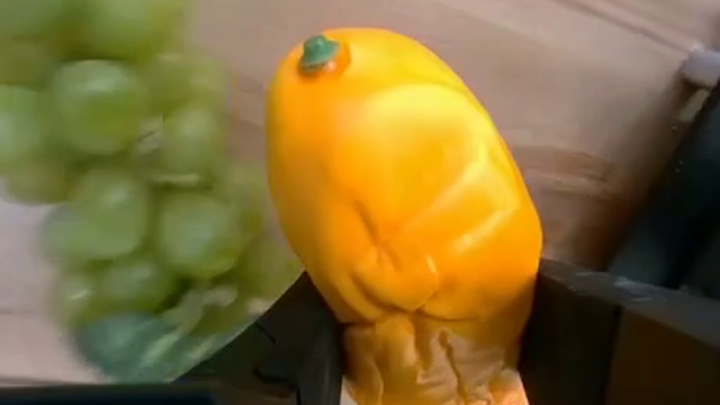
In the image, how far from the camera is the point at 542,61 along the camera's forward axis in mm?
165

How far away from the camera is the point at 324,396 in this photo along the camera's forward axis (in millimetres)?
75

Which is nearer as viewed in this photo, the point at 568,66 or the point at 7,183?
the point at 7,183

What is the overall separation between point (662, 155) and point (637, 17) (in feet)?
0.185

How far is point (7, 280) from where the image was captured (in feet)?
0.581

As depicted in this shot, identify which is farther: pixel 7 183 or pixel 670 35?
pixel 670 35

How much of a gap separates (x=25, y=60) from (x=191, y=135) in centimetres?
3.6

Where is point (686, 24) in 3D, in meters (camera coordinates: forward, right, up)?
(0.166, 0.111, 0.060)

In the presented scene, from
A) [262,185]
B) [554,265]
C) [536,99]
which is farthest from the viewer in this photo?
[536,99]

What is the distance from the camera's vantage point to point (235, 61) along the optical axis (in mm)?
151

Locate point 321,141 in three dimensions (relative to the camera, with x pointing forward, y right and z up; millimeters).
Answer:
(76, -6, 9)

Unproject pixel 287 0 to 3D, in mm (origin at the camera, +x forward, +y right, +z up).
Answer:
(145, -21, 58)

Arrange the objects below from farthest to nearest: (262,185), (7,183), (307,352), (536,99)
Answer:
(536,99)
(262,185)
(7,183)
(307,352)

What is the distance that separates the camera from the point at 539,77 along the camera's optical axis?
6.62 inches

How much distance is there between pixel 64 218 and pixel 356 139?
8.2 centimetres

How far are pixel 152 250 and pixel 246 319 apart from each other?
0.103 ft

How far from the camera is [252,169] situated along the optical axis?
16.1 centimetres

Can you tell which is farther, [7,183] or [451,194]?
[7,183]

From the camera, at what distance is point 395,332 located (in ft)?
0.259

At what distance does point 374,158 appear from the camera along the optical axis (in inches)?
2.94

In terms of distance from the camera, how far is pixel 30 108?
0.098 meters

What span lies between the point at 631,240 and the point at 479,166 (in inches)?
5.15

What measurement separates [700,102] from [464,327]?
0.156 metres
